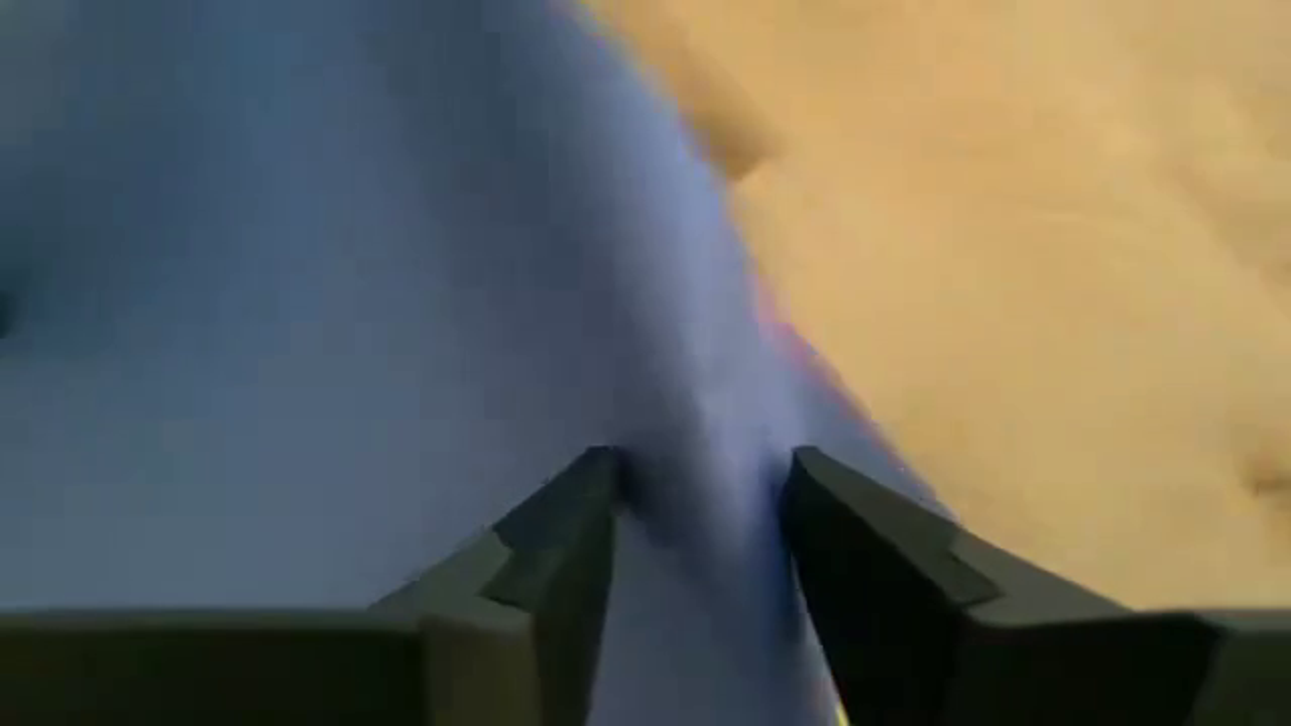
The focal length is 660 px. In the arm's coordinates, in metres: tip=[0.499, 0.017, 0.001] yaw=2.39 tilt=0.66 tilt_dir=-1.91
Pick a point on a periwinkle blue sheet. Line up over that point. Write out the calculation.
Periwinkle blue sheet: at (303, 402)
Spot straight below the gripper: (709, 476)
Error right in the picture ≈ -0.094 m
Error up in the picture ≈ 0.017 m
Picture right, in the arm's axes = (cos(yaw), sin(yaw)) = (cos(2.39), sin(2.39)) = (-0.731, 0.683)
Picture up, in the arm's axes = (-sin(yaw), cos(yaw)) = (-0.683, -0.731)
Move = error right × picture right + error up × picture up = -0.094 × (-0.731, 0.683) + 0.017 × (-0.683, -0.731) = (0.057, -0.077) m
Target = tip + move = (0.499, 0.017) + (0.057, -0.077) = (0.556, -0.060) m
Distance to move = √(0.057² + (-0.077)²) = 0.096 m
Lined up before moving (within 0.02 m)? 0.096 ≥ 0.02, so no
